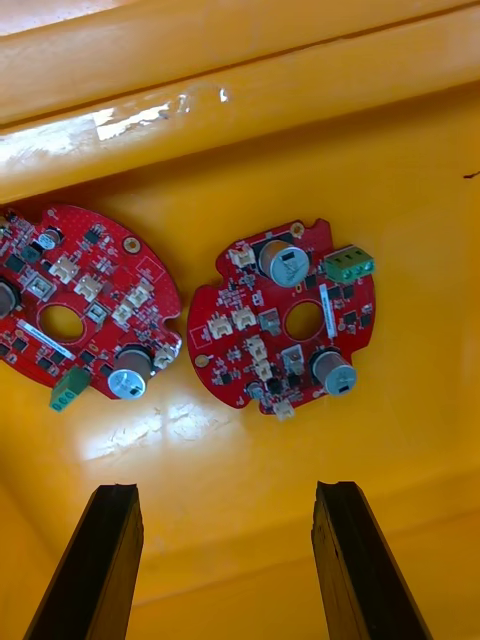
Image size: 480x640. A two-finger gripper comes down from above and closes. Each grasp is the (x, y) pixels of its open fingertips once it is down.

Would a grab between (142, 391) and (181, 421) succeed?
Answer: No

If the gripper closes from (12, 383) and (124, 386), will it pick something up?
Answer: No

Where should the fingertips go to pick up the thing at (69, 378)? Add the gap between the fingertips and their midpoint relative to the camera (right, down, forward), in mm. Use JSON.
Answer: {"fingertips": [[40, 363], [96, 403]], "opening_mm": 32, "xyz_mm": [-74, 34, 181]}

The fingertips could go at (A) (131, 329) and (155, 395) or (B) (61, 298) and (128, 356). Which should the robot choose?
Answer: A

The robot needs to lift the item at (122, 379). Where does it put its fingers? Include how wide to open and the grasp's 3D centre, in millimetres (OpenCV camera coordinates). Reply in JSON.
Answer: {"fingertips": [[100, 319], [173, 400]], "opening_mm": 53, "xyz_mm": [-41, 23, 176]}

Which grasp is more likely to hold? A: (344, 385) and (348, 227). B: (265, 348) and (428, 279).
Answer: A

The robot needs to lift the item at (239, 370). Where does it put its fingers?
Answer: [[215, 224], [379, 315]]

